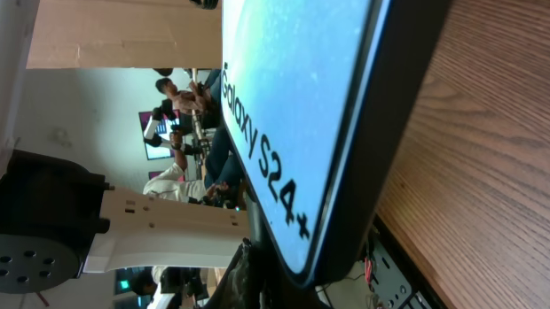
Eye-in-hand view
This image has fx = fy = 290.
Camera distance of point (459, 160), in mm?
Answer:
Roughly 287 mm from the viewpoint.
What's the camera's distance to point (143, 151), in mm?
Answer:
Around 3894 mm.
Estimate the distance that separates point (121, 150) and point (459, 160). [mm]
Answer:
About 4198 mm.
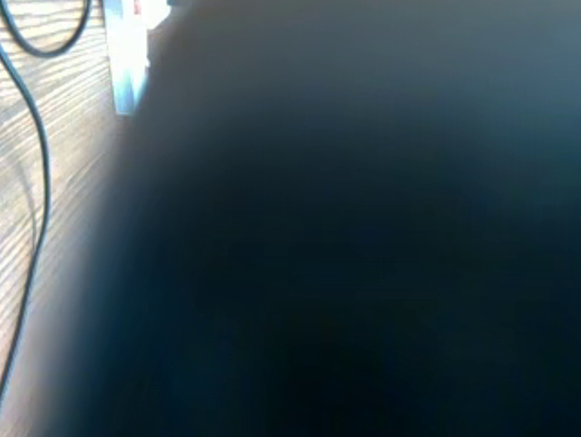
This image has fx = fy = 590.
Camera distance of point (53, 287), in mm?
Answer:
Roughly 530 mm from the viewpoint.
What's the camera's distance to point (29, 136), in mm?
Answer:
Around 470 mm.
Estimate the distance that separates point (19, 6) and point (53, 287). [mm]
Answer:
About 236 mm.
